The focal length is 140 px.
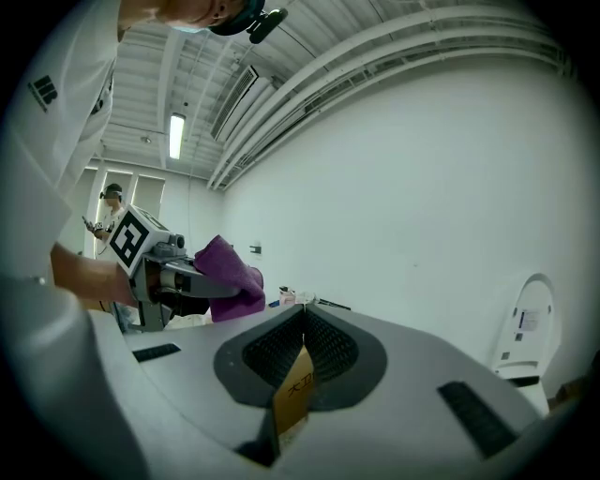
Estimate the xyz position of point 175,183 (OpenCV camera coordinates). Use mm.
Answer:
(-3389, -1417, 2926)

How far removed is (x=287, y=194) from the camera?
63.38 inches

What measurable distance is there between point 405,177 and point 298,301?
1241mm

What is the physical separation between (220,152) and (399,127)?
126.53 inches

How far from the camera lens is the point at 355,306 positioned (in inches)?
36.59

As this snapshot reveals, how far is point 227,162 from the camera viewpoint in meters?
2.550

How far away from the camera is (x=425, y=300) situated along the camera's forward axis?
62.1cm

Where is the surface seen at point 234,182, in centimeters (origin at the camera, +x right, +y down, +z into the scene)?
(-162.7, -130.5, 313.7)

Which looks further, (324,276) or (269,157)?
(269,157)

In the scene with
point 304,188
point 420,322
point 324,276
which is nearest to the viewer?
point 420,322

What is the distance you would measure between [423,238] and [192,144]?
378.0cm

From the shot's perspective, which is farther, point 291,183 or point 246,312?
point 291,183

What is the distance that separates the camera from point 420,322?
2.005ft

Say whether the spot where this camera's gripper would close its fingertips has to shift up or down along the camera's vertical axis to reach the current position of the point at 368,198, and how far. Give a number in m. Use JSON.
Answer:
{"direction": "up", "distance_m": 0.324}

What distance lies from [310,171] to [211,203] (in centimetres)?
342.7

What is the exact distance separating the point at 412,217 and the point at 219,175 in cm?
380.5

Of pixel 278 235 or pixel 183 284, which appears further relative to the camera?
pixel 278 235

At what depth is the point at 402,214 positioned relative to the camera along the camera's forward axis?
775 mm

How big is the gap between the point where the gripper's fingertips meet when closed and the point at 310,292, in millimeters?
1222

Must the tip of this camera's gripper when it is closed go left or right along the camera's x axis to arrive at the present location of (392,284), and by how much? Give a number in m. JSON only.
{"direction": "right", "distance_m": 0.581}

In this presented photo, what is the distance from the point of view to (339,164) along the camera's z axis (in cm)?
113.2

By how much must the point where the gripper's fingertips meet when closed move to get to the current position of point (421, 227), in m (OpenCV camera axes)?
(0.718, -0.103, 0.584)

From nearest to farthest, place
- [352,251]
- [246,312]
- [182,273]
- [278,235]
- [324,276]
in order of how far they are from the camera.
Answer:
1. [182,273]
2. [246,312]
3. [352,251]
4. [324,276]
5. [278,235]

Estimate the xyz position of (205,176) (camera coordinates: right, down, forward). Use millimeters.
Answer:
(-2574, -1590, 3209)

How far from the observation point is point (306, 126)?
150.4 centimetres

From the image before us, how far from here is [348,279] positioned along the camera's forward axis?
100.1 cm

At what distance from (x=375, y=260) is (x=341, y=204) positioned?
1.635ft
